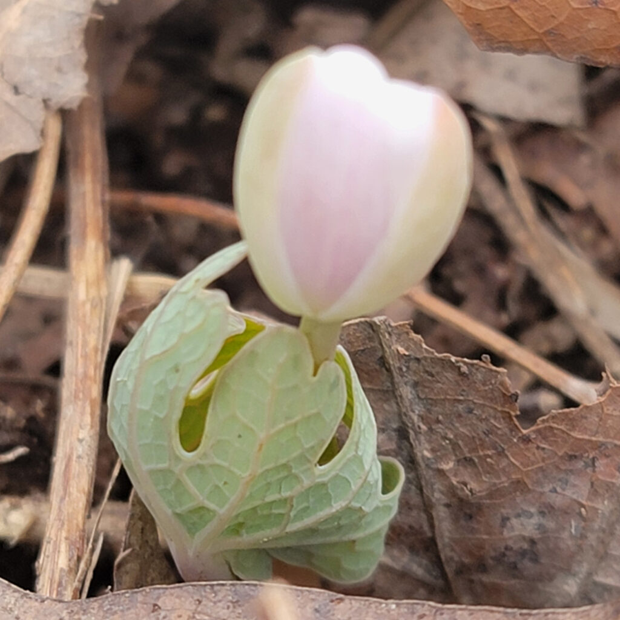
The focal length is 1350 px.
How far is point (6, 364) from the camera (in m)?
0.200
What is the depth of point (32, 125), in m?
0.179
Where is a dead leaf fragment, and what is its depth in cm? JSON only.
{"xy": [141, 552], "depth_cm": 14.7}
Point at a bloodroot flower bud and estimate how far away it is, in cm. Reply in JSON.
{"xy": [347, 181], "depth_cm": 10.7}
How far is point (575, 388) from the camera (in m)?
0.187
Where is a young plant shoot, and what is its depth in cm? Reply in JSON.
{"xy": [286, 384], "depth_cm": 12.4}
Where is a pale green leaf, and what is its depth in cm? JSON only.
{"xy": [247, 442], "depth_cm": 12.8}
